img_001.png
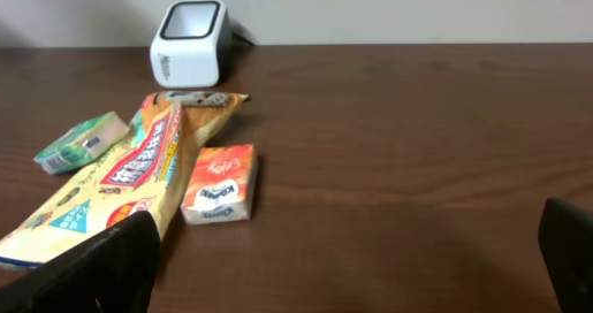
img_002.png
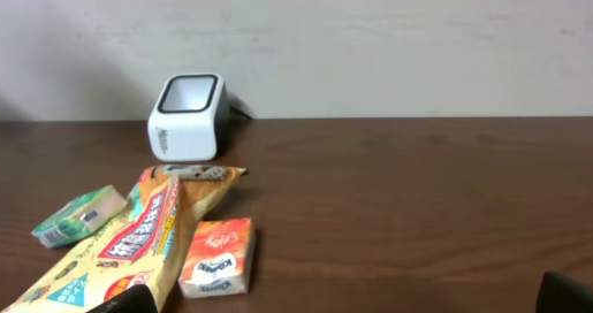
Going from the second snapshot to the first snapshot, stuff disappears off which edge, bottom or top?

top

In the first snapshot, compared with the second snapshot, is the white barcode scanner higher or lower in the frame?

higher

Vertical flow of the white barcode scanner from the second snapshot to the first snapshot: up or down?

up

